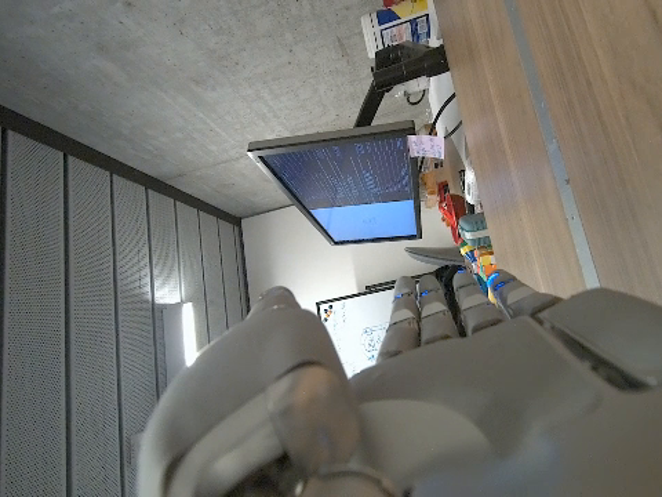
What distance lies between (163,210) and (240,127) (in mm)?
751

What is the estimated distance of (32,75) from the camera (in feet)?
4.33

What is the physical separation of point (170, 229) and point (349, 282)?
4.079ft

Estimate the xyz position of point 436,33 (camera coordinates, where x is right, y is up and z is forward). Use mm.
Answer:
(309, 568, 875)

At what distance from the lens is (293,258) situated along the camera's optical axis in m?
2.59

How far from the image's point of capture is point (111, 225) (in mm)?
1684

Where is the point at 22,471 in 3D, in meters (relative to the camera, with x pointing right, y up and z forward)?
(-0.997, -0.676, 1.130)

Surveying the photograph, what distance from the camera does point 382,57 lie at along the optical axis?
2.611 ft

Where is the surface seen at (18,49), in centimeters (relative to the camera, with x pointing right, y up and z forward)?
(-103.3, 61.2, 122.6)

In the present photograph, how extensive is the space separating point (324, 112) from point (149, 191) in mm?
1128

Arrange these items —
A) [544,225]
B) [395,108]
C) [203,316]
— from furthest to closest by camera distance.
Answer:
[203,316], [395,108], [544,225]

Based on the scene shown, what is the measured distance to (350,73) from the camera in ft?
4.54

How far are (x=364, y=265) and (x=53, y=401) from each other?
5.839 ft

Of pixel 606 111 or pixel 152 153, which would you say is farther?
pixel 152 153

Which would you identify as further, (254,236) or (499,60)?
(254,236)

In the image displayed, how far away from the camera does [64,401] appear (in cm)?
129.3

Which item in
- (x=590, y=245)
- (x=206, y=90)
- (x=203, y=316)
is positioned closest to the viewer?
(x=590, y=245)

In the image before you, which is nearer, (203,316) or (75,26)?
(75,26)

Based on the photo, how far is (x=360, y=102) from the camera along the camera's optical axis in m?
1.55

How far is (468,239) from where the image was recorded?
1.907 ft

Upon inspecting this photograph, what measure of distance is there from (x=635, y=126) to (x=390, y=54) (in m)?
0.77

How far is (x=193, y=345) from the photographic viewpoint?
5.915 feet

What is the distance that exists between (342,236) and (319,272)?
141.0cm
